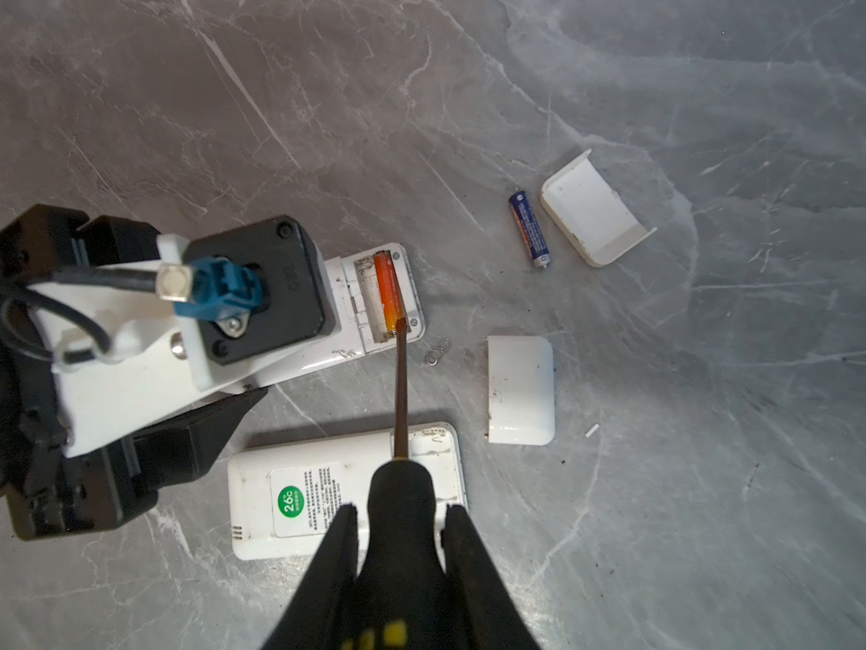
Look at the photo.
(1) Should a centred tool travel away from or towards the right side of the frame to grab the upturned white cover seen at x=596, y=212?
[a] away from
[b] towards
Solution: [b] towards
(2) Laying a cloth over one half of the frame, left or right, which half leaves the upturned white cover seen at x=596, y=212 uncovered?
[a] left
[b] right
Solution: [a] left
